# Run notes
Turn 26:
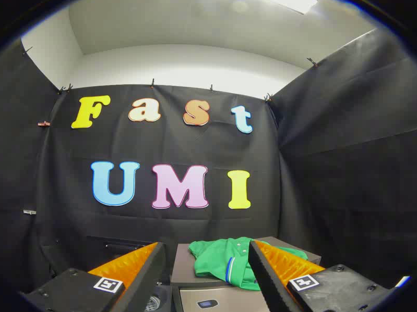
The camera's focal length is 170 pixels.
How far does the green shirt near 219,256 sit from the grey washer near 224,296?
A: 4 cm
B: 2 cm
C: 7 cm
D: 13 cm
D: 13 cm
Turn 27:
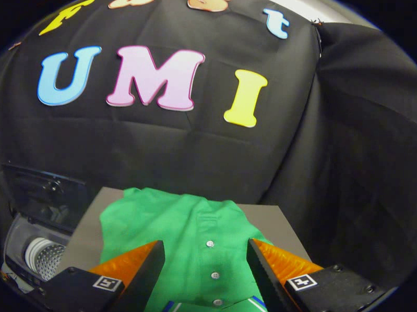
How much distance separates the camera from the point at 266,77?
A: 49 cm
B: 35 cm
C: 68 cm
C: 68 cm
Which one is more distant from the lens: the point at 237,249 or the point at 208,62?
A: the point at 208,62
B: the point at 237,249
A: the point at 208,62
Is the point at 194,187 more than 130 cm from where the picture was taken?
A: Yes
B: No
B: No
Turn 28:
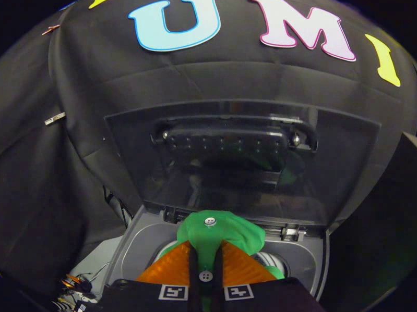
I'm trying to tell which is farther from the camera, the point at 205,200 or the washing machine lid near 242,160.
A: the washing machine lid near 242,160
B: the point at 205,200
B: the point at 205,200
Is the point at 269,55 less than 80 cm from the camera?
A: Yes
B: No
A: Yes
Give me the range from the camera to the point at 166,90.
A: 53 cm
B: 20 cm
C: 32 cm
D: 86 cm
A: 53 cm
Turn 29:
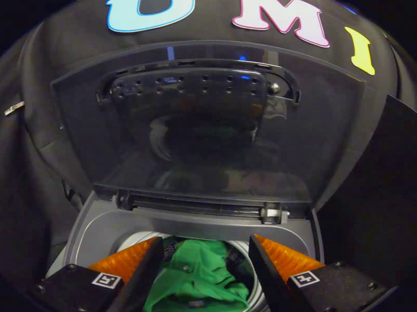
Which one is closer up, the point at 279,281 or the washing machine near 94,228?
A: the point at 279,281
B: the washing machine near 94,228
A: the point at 279,281
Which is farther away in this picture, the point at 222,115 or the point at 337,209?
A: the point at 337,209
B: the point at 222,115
A: the point at 337,209
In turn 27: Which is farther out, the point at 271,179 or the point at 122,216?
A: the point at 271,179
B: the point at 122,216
A: the point at 271,179
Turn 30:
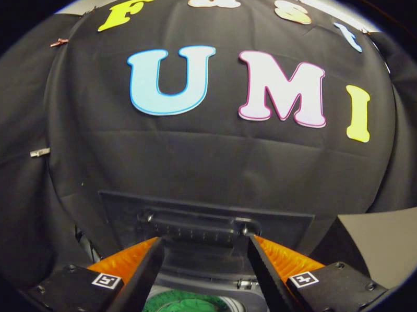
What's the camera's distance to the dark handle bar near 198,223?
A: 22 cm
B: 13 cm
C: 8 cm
A: 22 cm
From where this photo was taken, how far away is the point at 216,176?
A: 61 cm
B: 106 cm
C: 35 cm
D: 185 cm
A: 61 cm
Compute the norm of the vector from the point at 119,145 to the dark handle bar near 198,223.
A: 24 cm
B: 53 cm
B: 53 cm
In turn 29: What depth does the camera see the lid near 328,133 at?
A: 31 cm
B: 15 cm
B: 15 cm
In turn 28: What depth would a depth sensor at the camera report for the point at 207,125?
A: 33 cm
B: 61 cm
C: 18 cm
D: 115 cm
C: 18 cm
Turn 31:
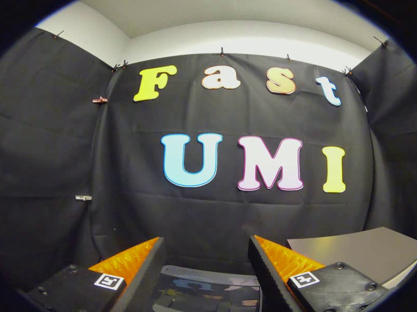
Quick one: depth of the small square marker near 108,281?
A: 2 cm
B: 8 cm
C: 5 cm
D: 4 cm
C: 5 cm
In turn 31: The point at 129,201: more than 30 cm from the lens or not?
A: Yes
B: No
A: Yes
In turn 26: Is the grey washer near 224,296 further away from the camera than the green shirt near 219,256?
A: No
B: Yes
A: No
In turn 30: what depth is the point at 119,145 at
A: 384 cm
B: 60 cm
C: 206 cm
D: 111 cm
B: 60 cm
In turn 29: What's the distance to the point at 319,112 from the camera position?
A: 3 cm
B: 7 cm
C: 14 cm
C: 14 cm
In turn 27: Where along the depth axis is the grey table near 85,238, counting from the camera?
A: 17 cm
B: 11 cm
A: 17 cm
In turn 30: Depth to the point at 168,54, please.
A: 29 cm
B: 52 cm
B: 52 cm
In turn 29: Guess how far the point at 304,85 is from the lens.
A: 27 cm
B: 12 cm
B: 12 cm
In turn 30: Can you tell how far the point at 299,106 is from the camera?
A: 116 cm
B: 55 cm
B: 55 cm
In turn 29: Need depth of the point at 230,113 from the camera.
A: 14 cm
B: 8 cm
A: 14 cm
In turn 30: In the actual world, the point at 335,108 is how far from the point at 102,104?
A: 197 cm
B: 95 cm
B: 95 cm
